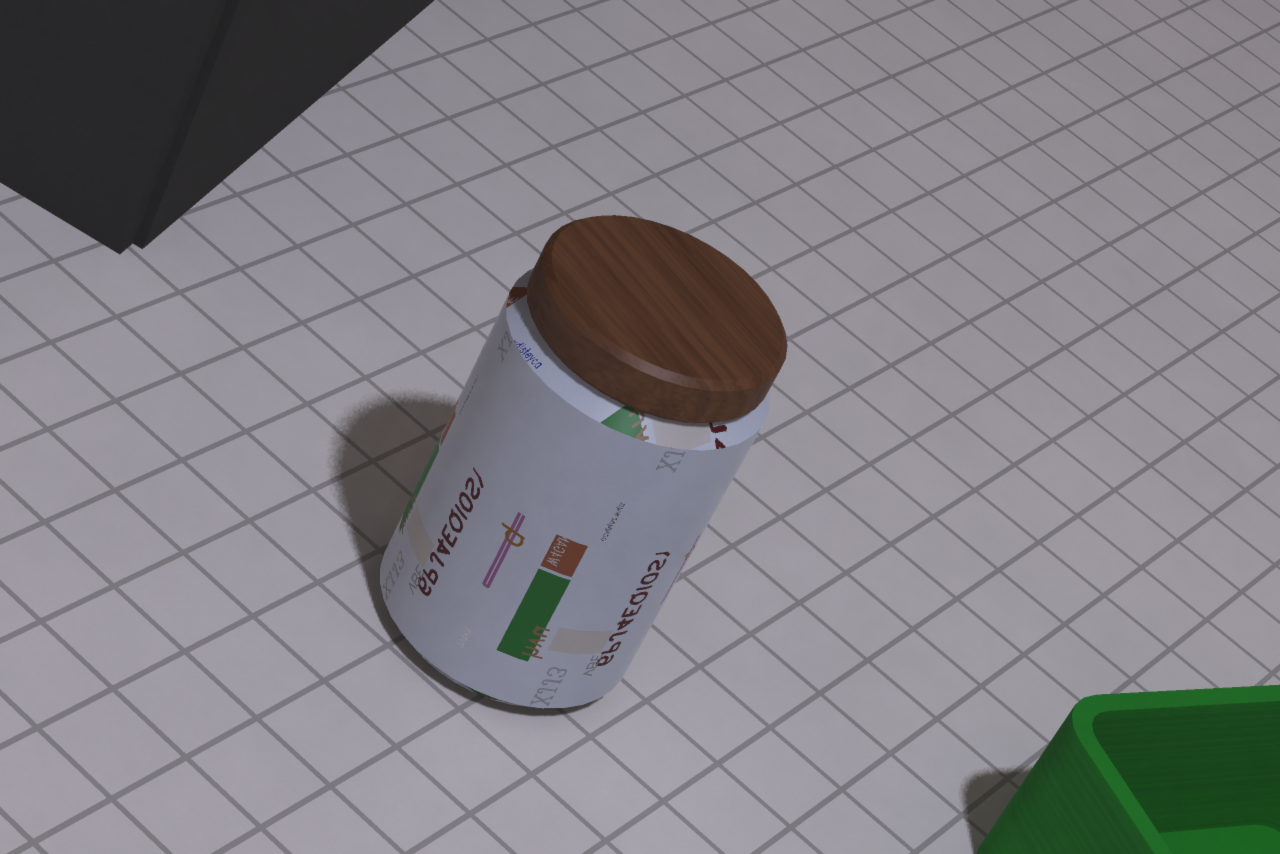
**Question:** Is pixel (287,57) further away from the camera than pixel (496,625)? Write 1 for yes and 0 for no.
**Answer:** 1

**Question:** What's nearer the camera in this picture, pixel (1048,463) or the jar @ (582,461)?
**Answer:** The jar @ (582,461)

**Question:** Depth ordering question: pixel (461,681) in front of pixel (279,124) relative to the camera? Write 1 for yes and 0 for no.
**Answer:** 1

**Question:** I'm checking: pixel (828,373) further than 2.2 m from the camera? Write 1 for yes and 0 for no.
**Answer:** 0

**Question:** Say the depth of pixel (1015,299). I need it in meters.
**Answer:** Roughly 1.176 m

